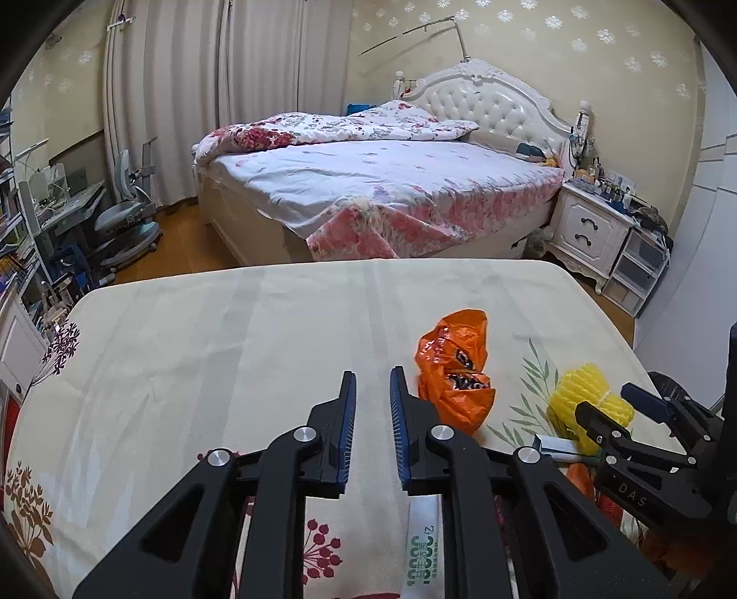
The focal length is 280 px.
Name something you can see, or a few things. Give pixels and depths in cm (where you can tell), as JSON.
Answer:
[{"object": "nightstand", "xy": [594, 226], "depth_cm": 129.2}, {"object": "orange wrapper", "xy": [454, 373], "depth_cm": 16.7}, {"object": "bed", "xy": [383, 184], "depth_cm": 59.9}, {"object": "desk chair", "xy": [129, 217]}]

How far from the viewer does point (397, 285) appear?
1.007ft

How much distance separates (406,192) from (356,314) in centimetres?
43.3

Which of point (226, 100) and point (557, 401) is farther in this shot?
point (226, 100)

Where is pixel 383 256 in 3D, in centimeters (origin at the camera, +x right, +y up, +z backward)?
(1.8, 9.4, -49.5)

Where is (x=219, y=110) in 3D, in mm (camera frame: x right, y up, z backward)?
(-1346, 1752, -1762)

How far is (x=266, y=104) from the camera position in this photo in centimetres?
203.6

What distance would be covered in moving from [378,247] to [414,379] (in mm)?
314

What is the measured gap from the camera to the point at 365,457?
16.8cm

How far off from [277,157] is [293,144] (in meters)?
0.246

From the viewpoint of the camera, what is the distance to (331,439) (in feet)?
0.241

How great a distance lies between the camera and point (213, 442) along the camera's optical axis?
0.162 metres

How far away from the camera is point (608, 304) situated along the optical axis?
1365 millimetres

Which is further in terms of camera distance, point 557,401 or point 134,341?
point 134,341

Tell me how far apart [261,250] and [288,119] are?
1199 mm

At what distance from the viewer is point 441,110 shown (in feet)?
6.620

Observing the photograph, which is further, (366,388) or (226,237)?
(226,237)

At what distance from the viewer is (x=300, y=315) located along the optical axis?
26.5 centimetres
